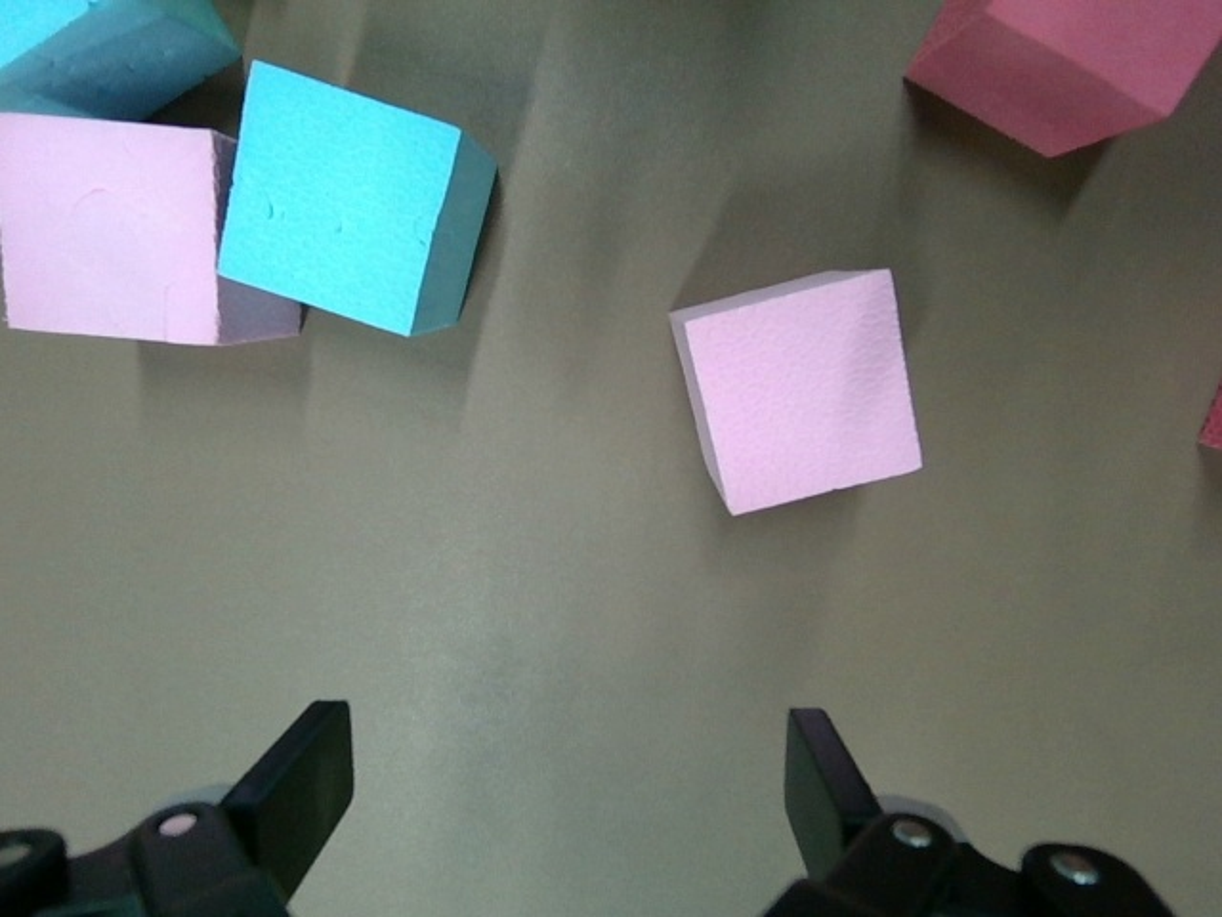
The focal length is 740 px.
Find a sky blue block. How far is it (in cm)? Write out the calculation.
Location: (358, 199)
Edge pixels: (319, 306), (384, 104)
Size in the image = sqrt((384 - 319)^2 + (306 - 104)^2) = 212 px
True size ≈ 5.8 cm
Depth = focal length * true size / size in the image = 740 * 5.8 / 212 = 20.2 cm
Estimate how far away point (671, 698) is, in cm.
30.8
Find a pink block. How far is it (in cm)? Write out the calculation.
Location: (111, 209)
Edge pixels: (140, 339), (157, 126)
Size in the image = sqrt((157 - 140)^2 + (339 - 126)^2) = 214 px
True size ≈ 6.0 cm
Depth = focal length * true size / size in the image = 740 * 6.0 / 214 = 20.7 cm
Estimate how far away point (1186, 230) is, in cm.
25.9
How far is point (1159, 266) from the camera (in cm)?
26.2
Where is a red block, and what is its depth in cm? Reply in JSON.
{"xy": [1062, 75], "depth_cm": 20.1}
